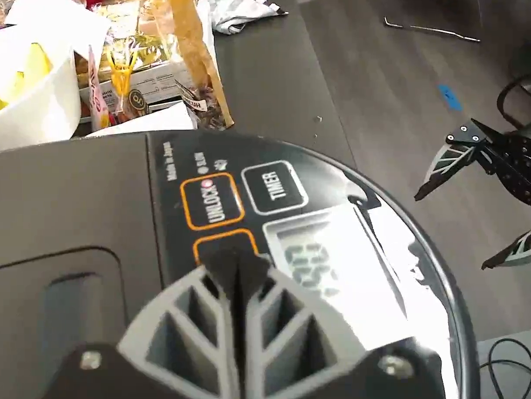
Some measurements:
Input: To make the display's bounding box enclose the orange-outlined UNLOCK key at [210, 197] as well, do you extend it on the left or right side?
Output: left
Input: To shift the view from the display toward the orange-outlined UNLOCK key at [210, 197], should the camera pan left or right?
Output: left
